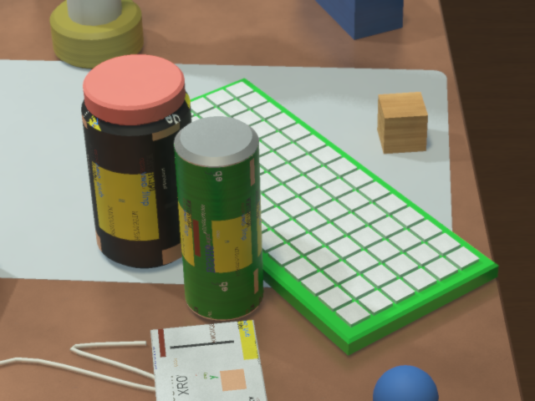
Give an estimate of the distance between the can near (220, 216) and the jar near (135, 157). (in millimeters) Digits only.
79
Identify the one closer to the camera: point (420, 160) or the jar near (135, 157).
jar near (135, 157)
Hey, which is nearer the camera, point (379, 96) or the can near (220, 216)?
can near (220, 216)
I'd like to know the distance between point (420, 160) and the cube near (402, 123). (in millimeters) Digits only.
33
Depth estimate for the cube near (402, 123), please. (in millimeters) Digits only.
1093
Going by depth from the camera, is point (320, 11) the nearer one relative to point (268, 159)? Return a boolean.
false
